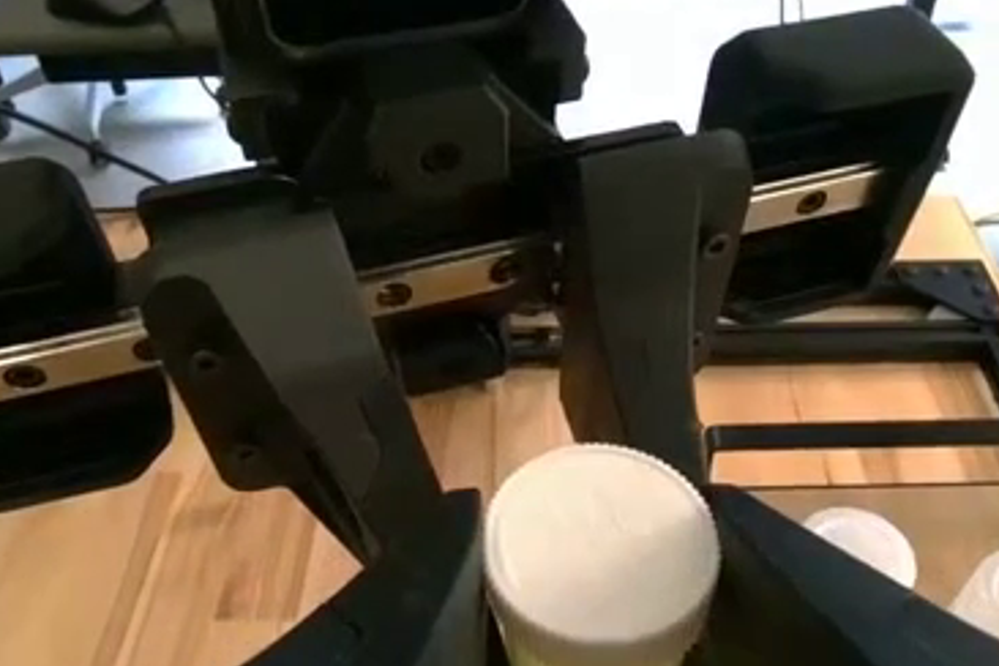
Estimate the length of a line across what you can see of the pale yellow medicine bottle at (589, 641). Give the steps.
Actual size: about 2.0 cm
Edge pixels: (506, 641), (694, 641)
Size in pixels = 694 - 506 = 188 px
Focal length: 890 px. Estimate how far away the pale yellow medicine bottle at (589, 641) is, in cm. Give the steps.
Distance from the camera = focal length * actual size / size in pixels = 890 * 2.0 / 188 = 9.5 cm
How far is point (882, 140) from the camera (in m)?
0.159
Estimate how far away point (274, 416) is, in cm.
12.3
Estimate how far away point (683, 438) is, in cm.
12.8
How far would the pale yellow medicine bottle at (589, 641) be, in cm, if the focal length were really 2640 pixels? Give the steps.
Distance from the camera = focal length * actual size / size in pixels = 2640 * 2.0 / 188 = 28.1 cm
